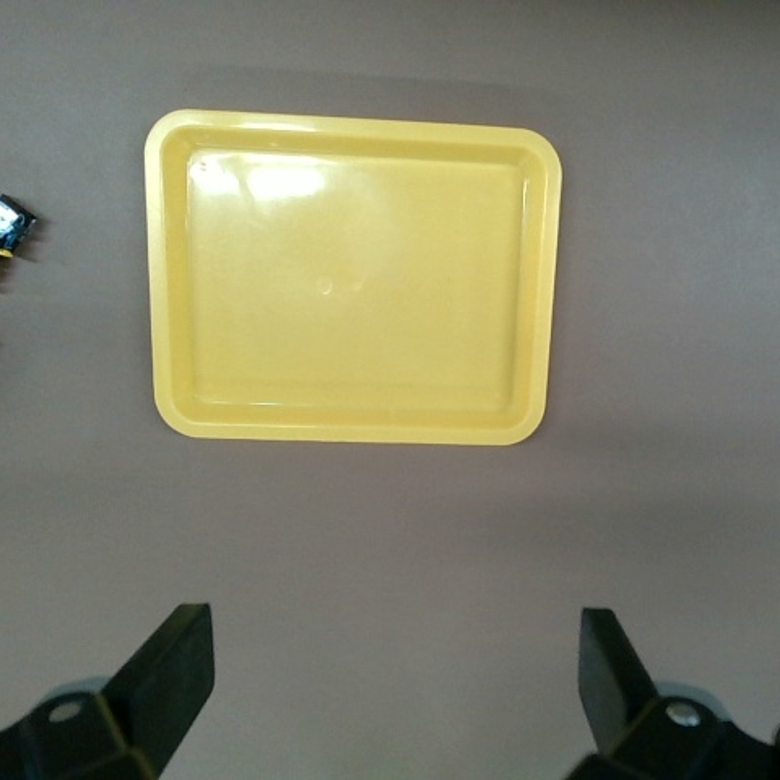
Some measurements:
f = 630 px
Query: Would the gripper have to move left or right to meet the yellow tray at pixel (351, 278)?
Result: left
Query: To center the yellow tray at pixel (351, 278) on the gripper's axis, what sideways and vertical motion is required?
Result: left: 2.6 inches, then up: 4.5 inches
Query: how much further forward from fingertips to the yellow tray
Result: roughly 15.6 inches
